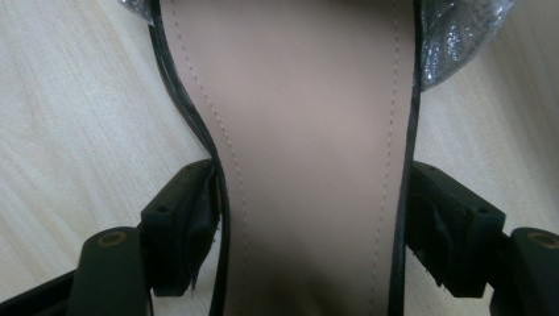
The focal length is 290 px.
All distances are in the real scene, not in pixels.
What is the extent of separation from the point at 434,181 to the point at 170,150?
0.280 ft

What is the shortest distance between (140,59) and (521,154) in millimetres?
139

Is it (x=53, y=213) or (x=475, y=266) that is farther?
(x=53, y=213)

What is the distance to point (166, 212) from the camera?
0.205 feet

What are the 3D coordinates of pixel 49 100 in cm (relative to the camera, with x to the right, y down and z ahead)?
(-8.3, -2.1, 10.3)

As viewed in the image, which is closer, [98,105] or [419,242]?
[419,242]

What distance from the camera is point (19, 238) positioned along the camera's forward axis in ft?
0.353

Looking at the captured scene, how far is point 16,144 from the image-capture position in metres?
0.105

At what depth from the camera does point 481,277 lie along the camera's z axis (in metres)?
0.066

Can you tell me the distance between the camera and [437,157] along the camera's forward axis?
102 millimetres

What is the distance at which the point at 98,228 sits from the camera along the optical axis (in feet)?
0.349

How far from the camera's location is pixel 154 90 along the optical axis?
10.2 cm

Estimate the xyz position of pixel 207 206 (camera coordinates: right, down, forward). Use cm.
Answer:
(-1.9, 1.3, 7.8)

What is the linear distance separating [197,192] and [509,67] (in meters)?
0.111

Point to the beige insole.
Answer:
(303, 99)

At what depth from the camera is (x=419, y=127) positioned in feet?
0.331
